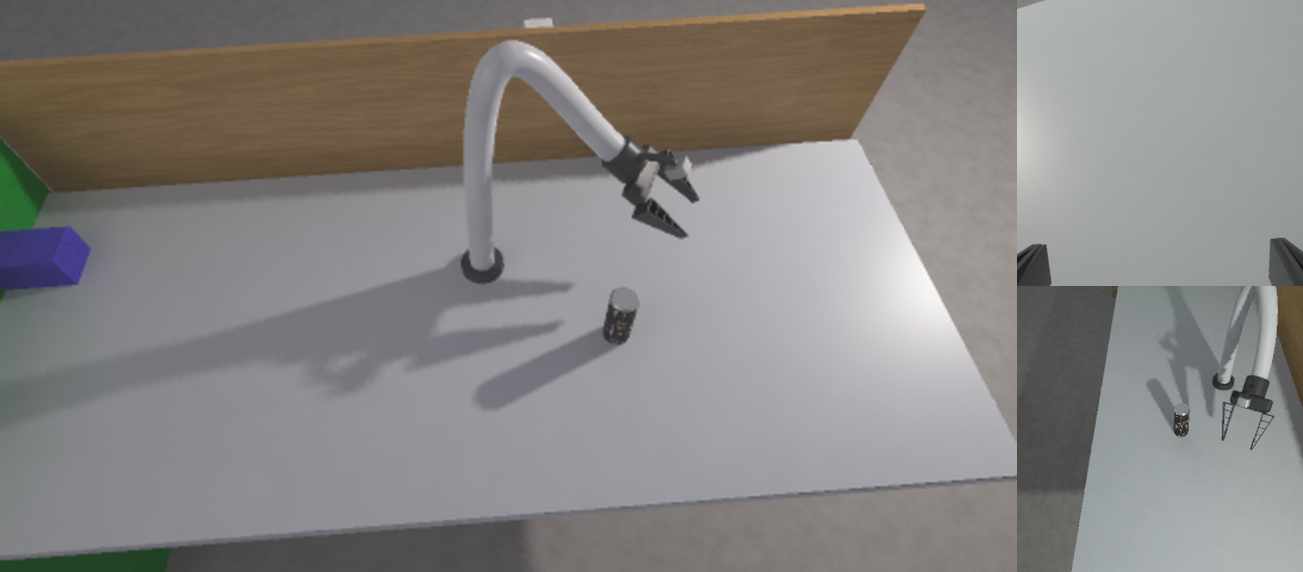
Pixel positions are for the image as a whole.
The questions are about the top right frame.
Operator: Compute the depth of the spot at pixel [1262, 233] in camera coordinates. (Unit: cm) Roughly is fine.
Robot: Approx. 27 centimetres
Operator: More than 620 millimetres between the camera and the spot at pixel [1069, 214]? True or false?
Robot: False
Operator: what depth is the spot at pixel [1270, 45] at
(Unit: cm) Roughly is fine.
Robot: Approx. 41 centimetres
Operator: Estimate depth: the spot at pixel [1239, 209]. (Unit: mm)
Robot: Approx. 282 millimetres
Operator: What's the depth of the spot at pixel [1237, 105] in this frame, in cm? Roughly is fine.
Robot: Approx. 35 centimetres
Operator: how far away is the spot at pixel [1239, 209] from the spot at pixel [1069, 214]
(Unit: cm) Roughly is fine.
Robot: Approx. 15 centimetres
